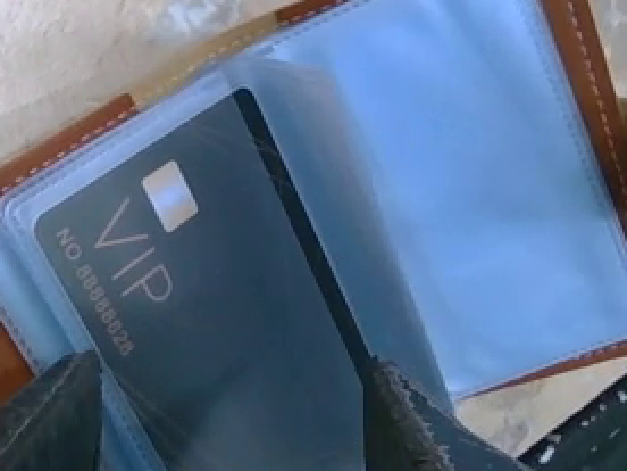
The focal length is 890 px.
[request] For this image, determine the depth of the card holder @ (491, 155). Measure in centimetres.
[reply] It's about 18.1 centimetres away.
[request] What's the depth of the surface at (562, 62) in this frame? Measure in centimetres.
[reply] Around 17.7 centimetres.
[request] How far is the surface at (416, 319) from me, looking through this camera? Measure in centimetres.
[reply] Its depth is about 19.0 centimetres.
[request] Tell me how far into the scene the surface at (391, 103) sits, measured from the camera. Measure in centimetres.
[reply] Depth: 17.6 centimetres.
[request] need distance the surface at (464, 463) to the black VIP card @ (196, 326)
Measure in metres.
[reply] 0.075 metres
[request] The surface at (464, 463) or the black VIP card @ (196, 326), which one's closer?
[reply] The surface at (464, 463) is nearer the lens.
